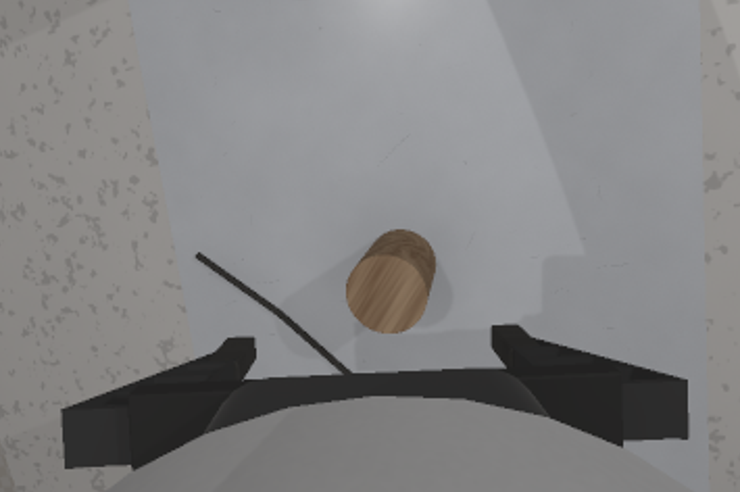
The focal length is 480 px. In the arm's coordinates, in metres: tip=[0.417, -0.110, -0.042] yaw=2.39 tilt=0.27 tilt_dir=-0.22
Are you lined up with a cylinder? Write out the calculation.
Cylinder: at (392, 282)
Going straight down, the gripper lands at: (396, 290)
Gap right in the picture ≈ -0.001 m
Gap up in the picture ≈ 0.004 m
Picture right, in the arm's axes = (cos(yaw), sin(yaw)) = (cos(2.39), sin(2.39)) = (-0.731, 0.683)
Picture up, in the arm's axes = (-sin(yaw), cos(yaw)) = (-0.683, -0.731)
Move = gap right × picture right + gap up × picture up = -0.001 × (-0.731, 0.683) + 0.004 × (-0.683, -0.731) = (-0.002, -0.004) m
New position = tip + move = (0.417, -0.110) + (-0.002, -0.004) = (0.415, -0.114) m
Distance to move = √((-0.002)² + (-0.004)²) = 0.004 m
Lined up (within 0.02 m)? 0.004 < 0.02, so yes
